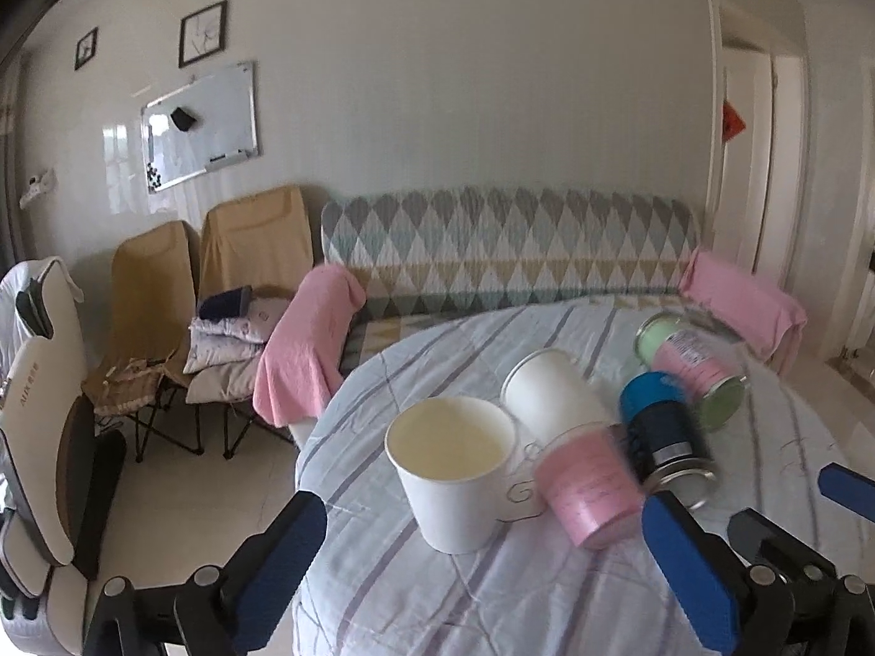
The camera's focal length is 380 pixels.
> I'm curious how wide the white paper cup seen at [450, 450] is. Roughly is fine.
0.06 m.
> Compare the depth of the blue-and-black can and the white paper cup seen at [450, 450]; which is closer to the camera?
The white paper cup.
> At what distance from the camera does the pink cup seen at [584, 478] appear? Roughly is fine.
0.22 m.
